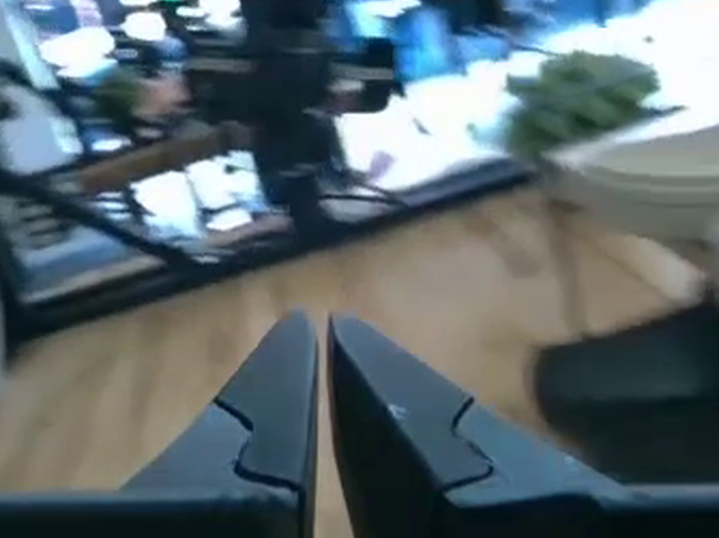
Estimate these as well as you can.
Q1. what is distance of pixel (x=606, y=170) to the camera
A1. 11.0 in

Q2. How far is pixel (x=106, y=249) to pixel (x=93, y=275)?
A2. 1.4 in

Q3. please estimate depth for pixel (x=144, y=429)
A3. 21.2 in

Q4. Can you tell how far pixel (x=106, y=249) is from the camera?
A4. 32.9 in

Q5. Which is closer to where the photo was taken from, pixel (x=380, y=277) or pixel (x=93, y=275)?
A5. Pixel (x=380, y=277)

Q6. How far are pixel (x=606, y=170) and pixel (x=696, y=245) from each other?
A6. 1.6 in

